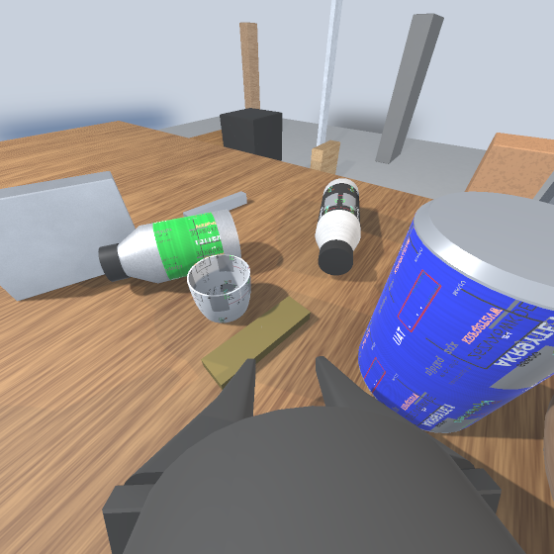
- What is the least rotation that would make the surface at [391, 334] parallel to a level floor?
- Approx. 90°.
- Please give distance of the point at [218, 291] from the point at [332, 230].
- Approx. 0.115 m.
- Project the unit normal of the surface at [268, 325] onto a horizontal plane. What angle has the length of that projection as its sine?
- Approx. 0°.
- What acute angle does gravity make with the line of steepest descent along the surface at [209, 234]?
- Approx. 46°.
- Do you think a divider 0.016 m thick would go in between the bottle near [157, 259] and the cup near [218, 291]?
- No.
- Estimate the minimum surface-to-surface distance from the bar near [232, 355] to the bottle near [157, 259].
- Approx. 0.058 m.
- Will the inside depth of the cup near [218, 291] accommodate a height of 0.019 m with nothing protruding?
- Yes.
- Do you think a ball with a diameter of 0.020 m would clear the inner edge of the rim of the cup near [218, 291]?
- Yes.
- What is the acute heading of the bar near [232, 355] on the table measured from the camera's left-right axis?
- Approx. 44°.
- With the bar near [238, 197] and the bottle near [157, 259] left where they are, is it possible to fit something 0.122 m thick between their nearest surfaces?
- No.
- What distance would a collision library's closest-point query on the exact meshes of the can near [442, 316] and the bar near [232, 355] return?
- Approx. 0.041 m.
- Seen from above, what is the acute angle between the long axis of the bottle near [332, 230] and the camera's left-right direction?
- Approx. 77°.
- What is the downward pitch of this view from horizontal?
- Approx. 43°.
